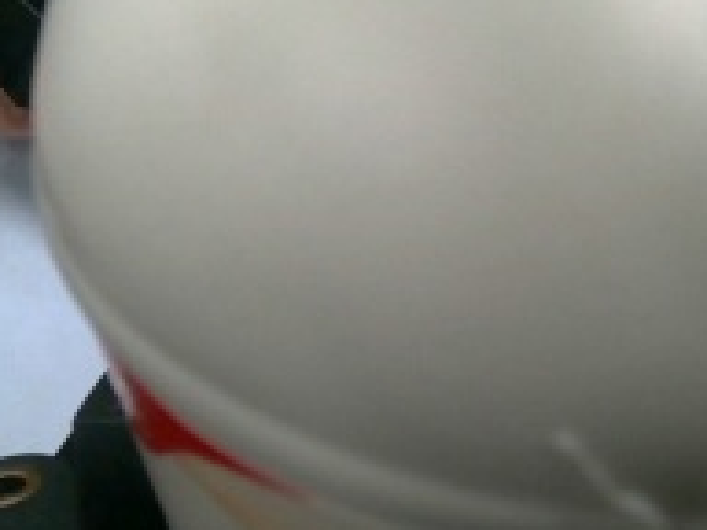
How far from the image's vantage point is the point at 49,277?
269 millimetres

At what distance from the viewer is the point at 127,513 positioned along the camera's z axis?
0.258ft

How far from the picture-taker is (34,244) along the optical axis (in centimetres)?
27.9

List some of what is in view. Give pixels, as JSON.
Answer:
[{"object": "bottle", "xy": [605, 255]}]

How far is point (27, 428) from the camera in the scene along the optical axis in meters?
0.23
